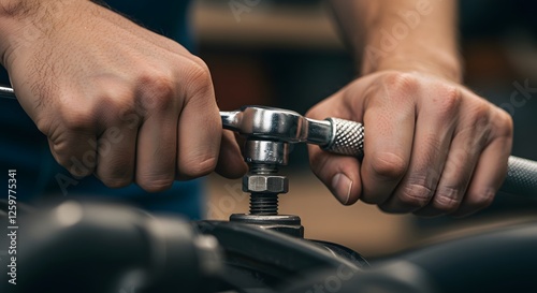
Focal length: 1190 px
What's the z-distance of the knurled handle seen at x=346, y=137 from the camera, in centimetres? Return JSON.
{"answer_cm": 64.2}

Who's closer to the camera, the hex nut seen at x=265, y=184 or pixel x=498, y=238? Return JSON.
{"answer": "pixel x=498, y=238"}

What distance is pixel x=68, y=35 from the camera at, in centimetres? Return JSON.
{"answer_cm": 59.2}

